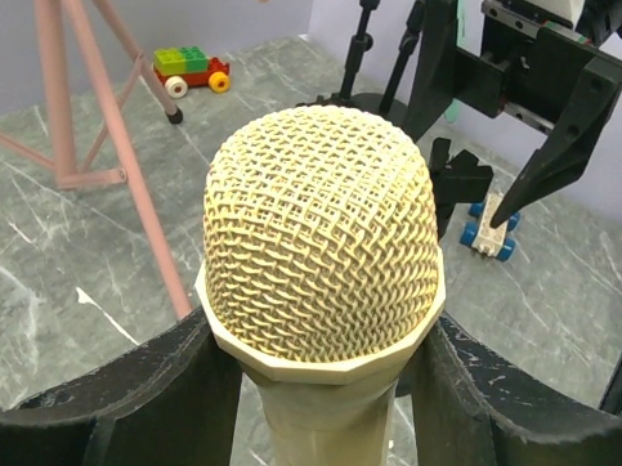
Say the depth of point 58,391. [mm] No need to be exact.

84

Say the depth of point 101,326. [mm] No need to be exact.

490

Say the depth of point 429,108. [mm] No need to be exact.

409

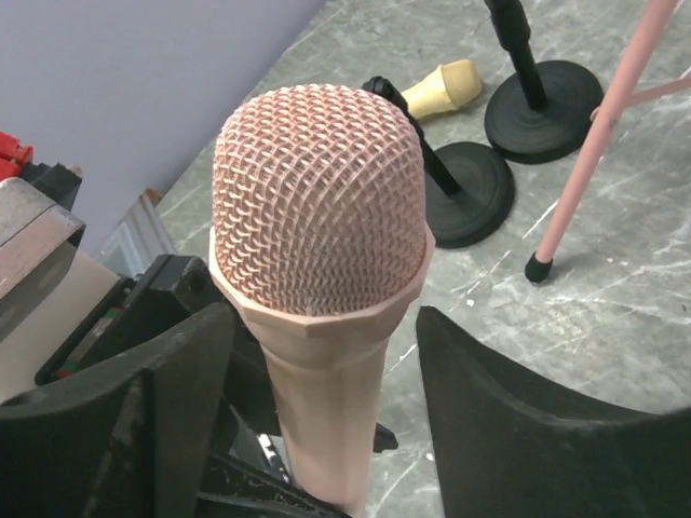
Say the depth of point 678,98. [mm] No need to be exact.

403

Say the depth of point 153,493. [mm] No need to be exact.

91

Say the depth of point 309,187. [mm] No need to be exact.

81

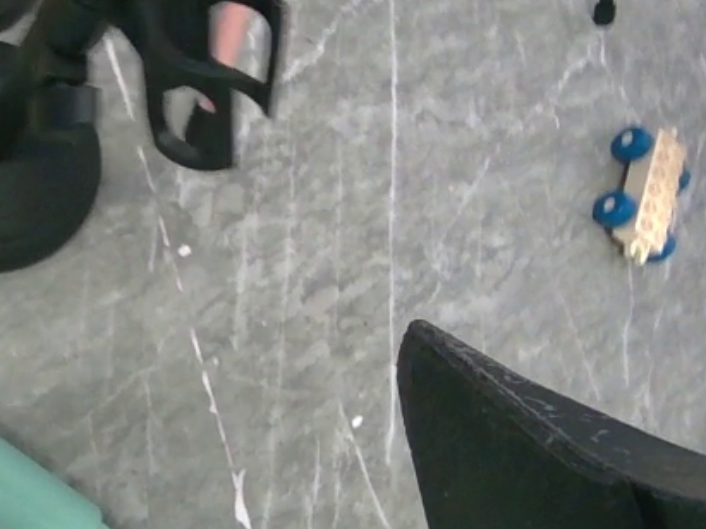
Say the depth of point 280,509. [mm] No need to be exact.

402

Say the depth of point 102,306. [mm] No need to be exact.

358

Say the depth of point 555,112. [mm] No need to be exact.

595

